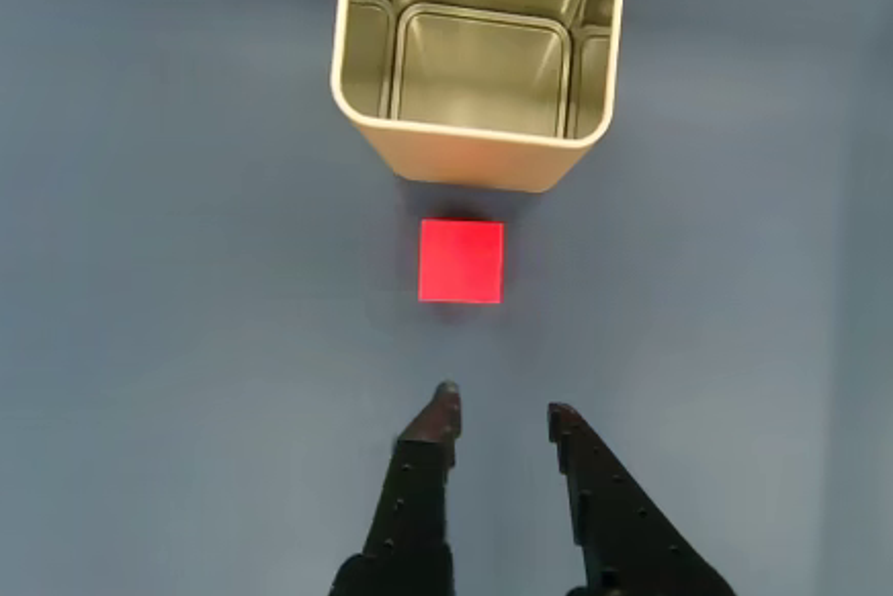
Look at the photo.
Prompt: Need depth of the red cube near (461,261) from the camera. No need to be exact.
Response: It's about 20 cm away.

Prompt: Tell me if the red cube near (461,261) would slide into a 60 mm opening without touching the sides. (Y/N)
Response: Y

